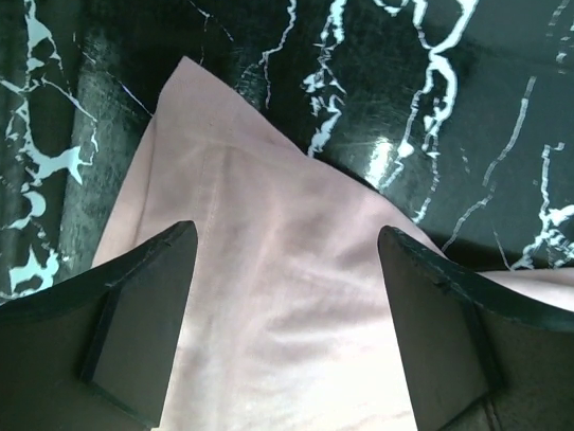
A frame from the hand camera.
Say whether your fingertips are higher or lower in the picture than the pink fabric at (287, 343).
higher

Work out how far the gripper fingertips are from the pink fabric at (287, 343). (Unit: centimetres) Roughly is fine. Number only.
9

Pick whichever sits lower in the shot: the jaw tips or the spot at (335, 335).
the spot at (335, 335)

